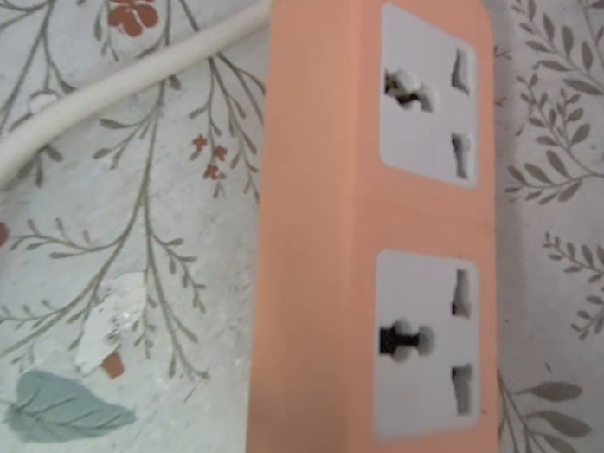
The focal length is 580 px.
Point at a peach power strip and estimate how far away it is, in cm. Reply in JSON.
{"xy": [368, 282], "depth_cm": 11.5}
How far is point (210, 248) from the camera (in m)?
0.16
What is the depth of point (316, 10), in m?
0.13
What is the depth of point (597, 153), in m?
0.17
